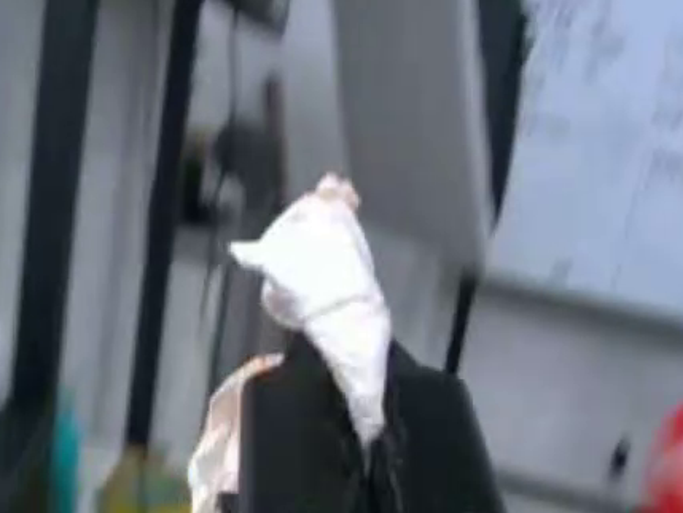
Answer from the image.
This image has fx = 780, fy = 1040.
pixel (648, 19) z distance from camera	2.37 metres
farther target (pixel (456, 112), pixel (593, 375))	pixel (593, 375)
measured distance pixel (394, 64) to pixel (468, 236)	0.33 metres
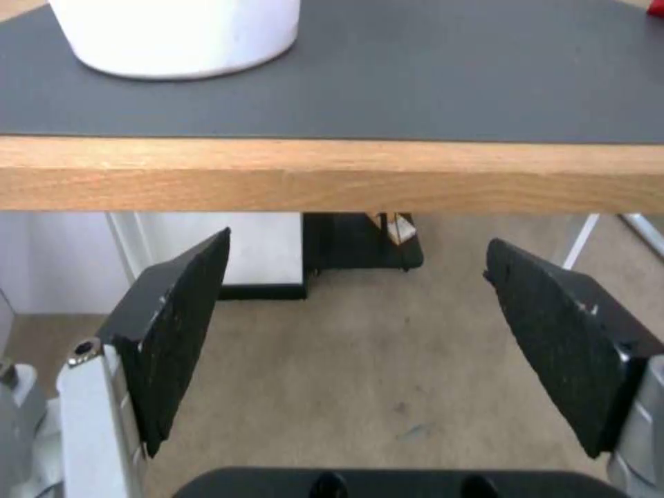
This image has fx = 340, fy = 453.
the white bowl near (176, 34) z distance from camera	0.22 metres
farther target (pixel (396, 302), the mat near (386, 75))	pixel (396, 302)
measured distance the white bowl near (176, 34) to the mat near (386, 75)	0.15 metres
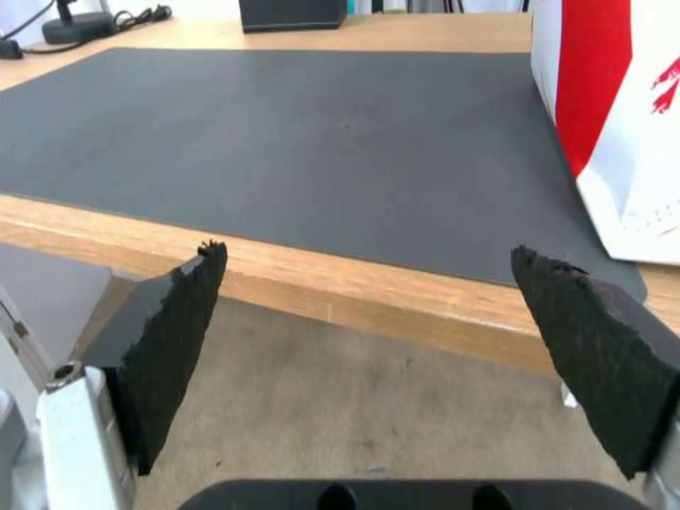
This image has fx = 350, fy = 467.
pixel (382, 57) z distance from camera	0.47 metres
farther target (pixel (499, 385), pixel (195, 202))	pixel (499, 385)
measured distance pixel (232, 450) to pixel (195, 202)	0.87 metres
